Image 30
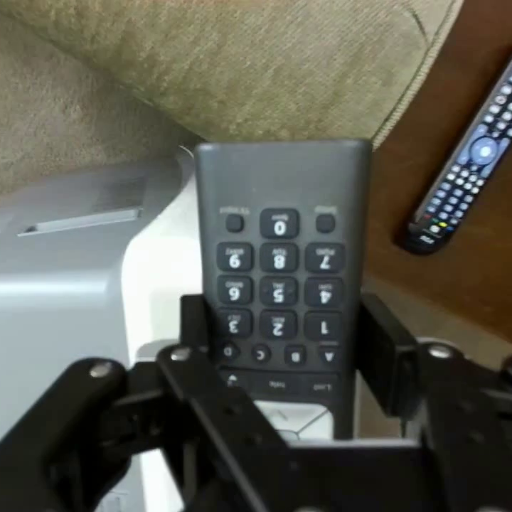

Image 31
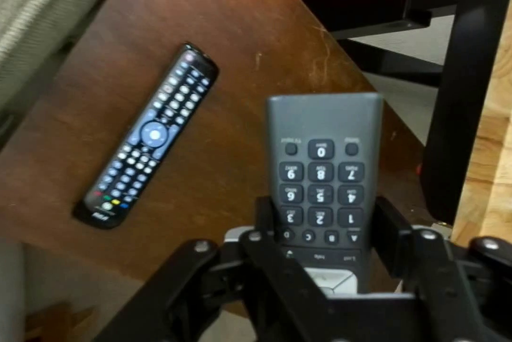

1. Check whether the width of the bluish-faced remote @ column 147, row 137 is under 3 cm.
No
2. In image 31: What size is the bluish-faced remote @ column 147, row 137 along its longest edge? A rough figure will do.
Approx. 21 cm
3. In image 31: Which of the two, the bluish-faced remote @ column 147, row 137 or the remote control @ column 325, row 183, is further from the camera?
The bluish-faced remote
